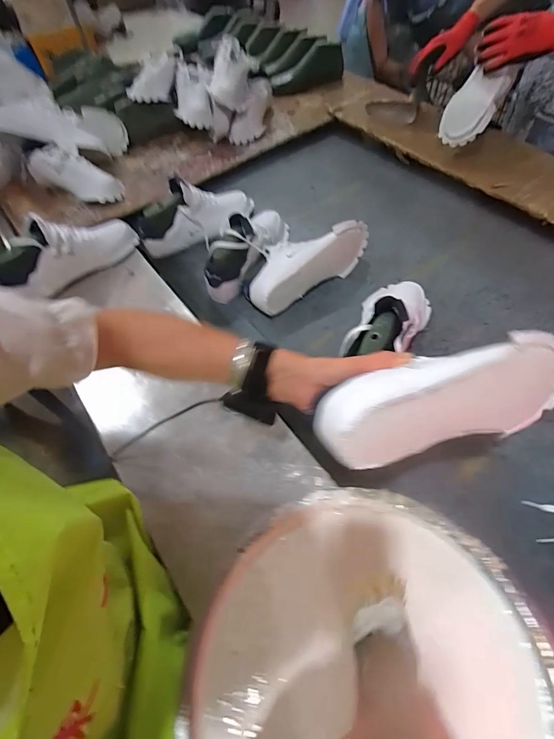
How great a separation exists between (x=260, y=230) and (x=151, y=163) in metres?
0.475

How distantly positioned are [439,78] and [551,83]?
3.728ft

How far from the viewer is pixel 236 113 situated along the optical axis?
3.299ft

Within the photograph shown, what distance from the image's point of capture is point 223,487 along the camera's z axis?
20.43 inches

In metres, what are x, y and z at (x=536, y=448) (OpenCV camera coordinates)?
(0.389, 0.119, 0.547)

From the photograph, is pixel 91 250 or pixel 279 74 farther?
pixel 279 74

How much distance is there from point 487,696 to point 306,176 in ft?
3.576

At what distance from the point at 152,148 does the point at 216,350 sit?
937 millimetres

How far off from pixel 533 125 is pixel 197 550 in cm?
129.4

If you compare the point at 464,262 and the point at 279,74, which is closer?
the point at 464,262

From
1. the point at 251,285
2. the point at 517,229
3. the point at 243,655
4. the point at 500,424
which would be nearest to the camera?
the point at 243,655

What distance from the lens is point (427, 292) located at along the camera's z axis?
2.420ft

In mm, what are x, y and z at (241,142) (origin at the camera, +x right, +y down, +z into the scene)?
(-102, -649, 1042)

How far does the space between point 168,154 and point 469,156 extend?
80.8 centimetres

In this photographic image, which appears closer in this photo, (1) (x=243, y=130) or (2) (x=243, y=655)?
(2) (x=243, y=655)

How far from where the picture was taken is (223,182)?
99.0 centimetres

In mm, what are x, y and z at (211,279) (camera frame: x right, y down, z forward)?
(-128, -176, 711)

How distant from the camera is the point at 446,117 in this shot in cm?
89.6

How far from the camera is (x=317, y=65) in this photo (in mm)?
1176

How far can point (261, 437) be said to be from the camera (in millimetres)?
552

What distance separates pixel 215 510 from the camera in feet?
1.631

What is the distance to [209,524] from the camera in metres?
0.488

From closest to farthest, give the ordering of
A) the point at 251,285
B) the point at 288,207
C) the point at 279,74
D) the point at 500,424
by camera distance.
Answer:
1. the point at 500,424
2. the point at 251,285
3. the point at 288,207
4. the point at 279,74
